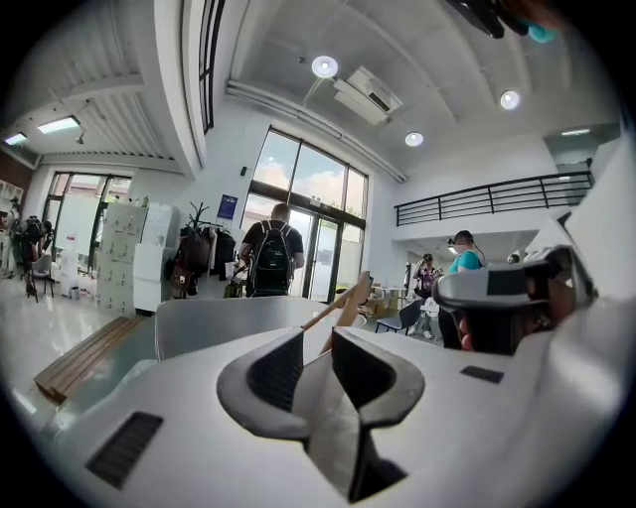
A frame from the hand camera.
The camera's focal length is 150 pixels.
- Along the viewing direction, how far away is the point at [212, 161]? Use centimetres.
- 236.4 cm
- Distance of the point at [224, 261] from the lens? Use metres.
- 2.325 m
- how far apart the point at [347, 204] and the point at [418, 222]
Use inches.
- 94.5 in
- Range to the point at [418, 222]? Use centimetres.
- 420.3 cm
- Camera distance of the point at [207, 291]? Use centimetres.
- 233.5 cm
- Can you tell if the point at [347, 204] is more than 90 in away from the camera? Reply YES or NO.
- YES
